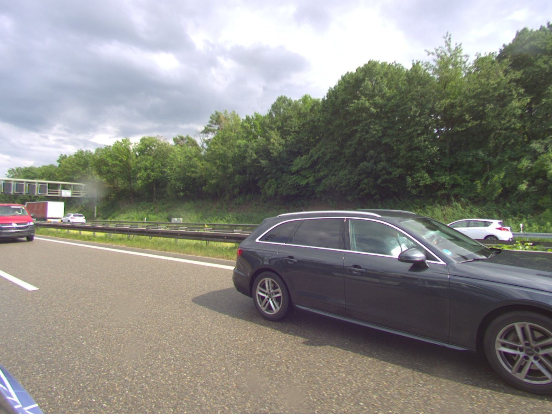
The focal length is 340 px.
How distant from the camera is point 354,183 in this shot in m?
36.9

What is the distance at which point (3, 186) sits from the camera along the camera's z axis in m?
63.4

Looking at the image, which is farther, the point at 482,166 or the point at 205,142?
the point at 205,142

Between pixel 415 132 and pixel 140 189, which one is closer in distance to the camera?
pixel 415 132

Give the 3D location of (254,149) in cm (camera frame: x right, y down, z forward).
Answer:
(-302, -786, 4859)

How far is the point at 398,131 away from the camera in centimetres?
3518

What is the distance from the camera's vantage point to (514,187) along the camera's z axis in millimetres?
29178

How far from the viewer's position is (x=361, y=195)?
36.8 meters

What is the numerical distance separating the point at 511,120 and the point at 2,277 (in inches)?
1394

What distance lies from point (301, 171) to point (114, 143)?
4873 centimetres

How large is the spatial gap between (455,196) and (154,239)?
95.2 ft

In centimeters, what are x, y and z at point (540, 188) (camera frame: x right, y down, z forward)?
(2122, -145, 2761)

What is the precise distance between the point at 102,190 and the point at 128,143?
1249cm

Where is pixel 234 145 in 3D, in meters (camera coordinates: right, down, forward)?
(-6.36, -9.19, 52.89)

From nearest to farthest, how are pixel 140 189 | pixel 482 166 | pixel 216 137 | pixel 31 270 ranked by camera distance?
pixel 31 270
pixel 482 166
pixel 216 137
pixel 140 189

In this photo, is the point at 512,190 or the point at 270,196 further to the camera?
the point at 270,196

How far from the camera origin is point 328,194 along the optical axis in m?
42.3

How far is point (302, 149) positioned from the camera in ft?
153

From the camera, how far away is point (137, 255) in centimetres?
1175

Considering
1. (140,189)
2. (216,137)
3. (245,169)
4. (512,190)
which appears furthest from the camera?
(140,189)

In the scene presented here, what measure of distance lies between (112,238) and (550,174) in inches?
1190

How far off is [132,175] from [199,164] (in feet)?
84.8

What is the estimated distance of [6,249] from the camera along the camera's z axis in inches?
566
